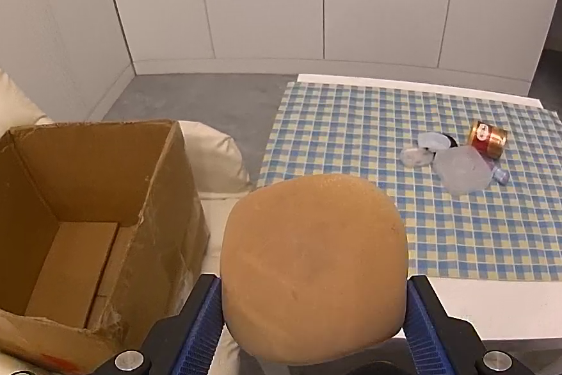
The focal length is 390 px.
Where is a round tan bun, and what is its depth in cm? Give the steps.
Position in the image: (314, 256)
Opposite edges: (221, 274), (407, 264)
Apparent size = √((407 − 221)² + (274 − 264)²) = 186 px
True size ≈ 5.6 cm
Distance = focal length × true size / apparent size = 390 × 5.6 / 186 = 11.7 cm
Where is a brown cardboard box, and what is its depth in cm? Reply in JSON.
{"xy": [76, 236], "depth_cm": 58.7}
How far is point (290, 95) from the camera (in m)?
0.774
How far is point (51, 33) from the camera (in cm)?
108.3
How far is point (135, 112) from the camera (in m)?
1.507
